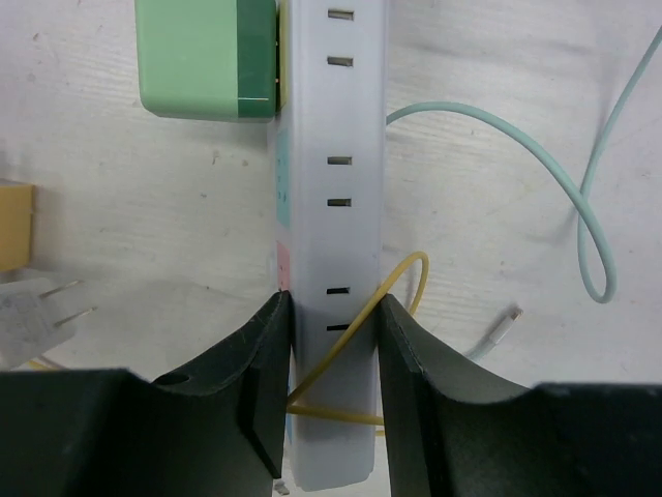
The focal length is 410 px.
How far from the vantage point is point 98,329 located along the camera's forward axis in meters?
0.222

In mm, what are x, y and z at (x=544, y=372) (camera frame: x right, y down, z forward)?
(113, 64, 222)

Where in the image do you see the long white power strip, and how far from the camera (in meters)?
(333, 124), 0.126 meters

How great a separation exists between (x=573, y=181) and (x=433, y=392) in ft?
0.603

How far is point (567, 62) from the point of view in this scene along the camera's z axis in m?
0.191

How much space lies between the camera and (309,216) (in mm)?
129

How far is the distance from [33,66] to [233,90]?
13.3 cm

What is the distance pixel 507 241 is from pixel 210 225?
153 millimetres

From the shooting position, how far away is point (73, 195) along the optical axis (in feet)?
0.680

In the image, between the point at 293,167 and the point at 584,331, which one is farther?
the point at 584,331

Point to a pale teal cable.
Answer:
(580, 197)

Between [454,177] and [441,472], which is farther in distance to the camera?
[454,177]

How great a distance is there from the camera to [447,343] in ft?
0.721

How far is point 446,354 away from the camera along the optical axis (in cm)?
8.9

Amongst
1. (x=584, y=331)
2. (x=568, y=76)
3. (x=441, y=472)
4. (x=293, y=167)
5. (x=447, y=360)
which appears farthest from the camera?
(x=584, y=331)

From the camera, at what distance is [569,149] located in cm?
19.9

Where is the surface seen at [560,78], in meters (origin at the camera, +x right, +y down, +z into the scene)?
(0.106, -0.085, 0.193)

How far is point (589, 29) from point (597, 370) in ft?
0.571

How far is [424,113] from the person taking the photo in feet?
0.646
